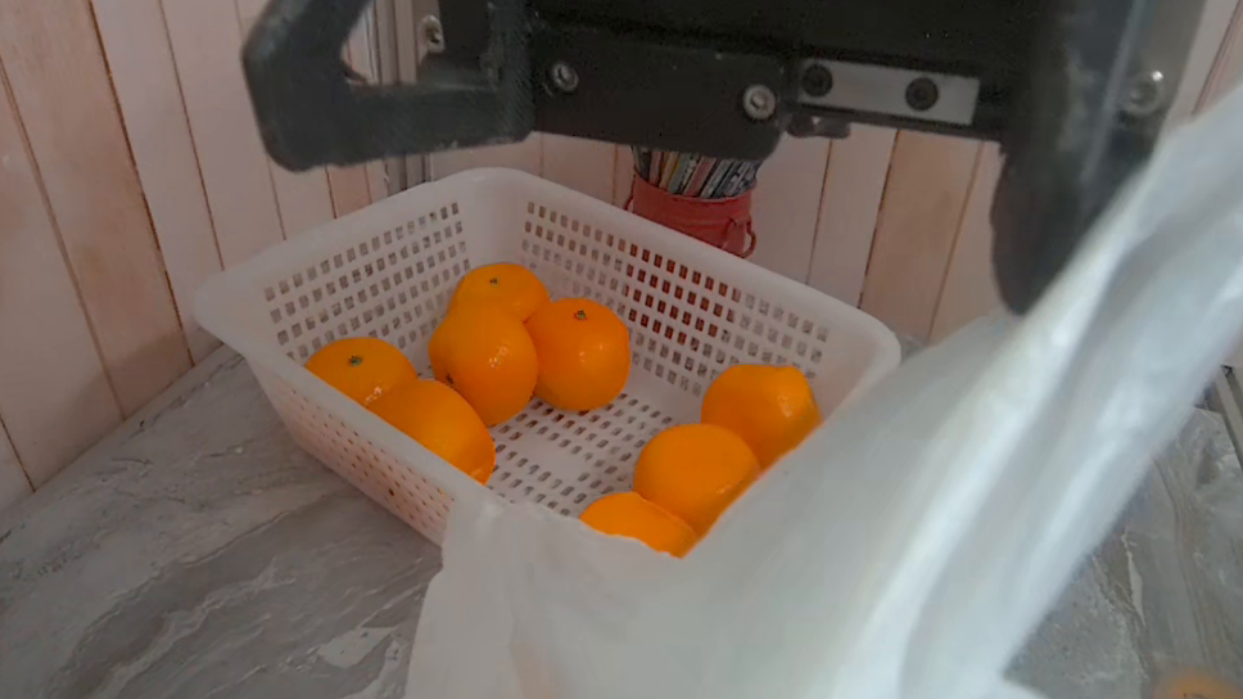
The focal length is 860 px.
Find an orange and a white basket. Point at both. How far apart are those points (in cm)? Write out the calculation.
Orange: pixel (578, 334), depth ≈ 55.8 cm
White basket: pixel (365, 276), depth ≈ 56.8 cm
Difference in the image plane ≈ 14.5 cm
Depth difference = 56.8 − 55.8 = 1.0 cm
Total distance = √(difference in the image plane² + depth difference²) = √(14.5² + 1.0²) = 14.5 cm
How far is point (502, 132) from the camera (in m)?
0.16
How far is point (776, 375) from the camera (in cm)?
51.5
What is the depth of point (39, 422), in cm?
52.1
